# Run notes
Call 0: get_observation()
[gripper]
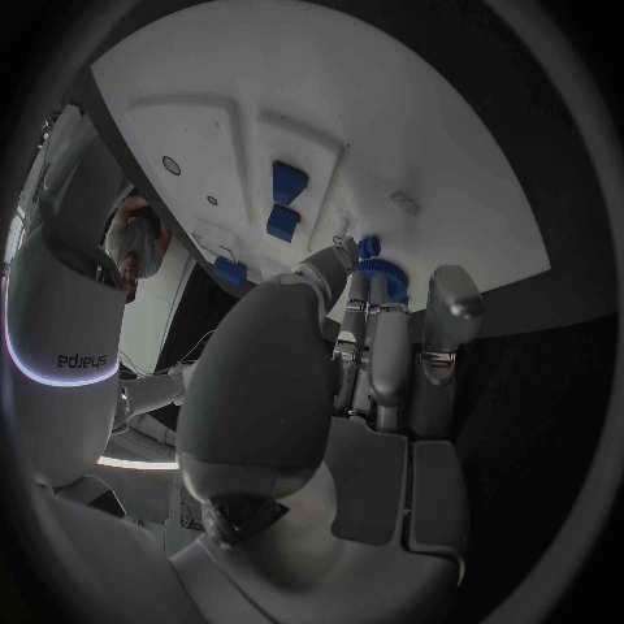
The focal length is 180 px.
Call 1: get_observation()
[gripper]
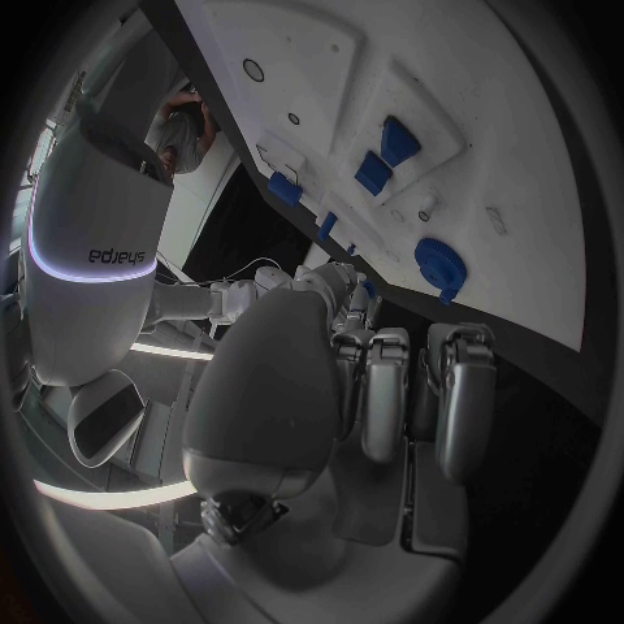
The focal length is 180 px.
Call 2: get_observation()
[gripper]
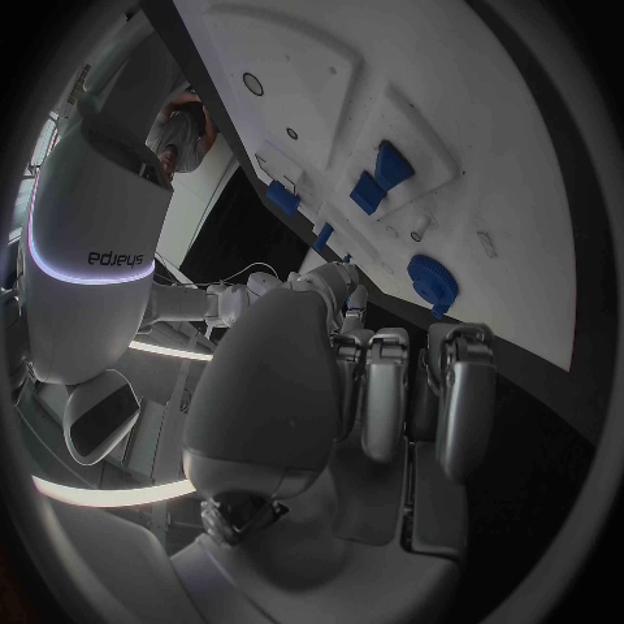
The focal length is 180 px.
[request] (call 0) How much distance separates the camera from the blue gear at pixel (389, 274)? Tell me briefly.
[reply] Approximately 155 millimetres.
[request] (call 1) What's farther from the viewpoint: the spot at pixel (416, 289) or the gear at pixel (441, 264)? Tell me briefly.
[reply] The spot at pixel (416, 289).
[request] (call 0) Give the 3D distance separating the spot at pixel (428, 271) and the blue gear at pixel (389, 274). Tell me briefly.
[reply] Roughly 38 millimetres.
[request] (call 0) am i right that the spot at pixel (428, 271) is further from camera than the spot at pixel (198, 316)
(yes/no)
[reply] no
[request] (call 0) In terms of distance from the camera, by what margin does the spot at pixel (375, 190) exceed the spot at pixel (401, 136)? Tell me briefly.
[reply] It's 35 millimetres farther away.
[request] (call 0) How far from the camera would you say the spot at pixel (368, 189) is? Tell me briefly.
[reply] It's about 101 millimetres away.
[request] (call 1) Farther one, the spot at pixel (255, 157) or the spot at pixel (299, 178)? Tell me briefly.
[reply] The spot at pixel (255, 157) lies farther out.
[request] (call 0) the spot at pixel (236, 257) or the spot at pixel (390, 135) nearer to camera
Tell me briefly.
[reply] The spot at pixel (390, 135) is closer.
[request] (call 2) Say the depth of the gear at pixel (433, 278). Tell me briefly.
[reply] Around 155 millimetres.
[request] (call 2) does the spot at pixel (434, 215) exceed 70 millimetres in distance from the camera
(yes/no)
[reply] yes
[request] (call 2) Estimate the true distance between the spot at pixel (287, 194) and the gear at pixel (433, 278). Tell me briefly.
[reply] I'd say 253 millimetres.
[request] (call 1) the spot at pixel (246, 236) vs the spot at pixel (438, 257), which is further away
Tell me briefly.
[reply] The more distant is the spot at pixel (246, 236).
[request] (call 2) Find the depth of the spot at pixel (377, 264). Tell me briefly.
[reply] Somewhere near 294 millimetres.
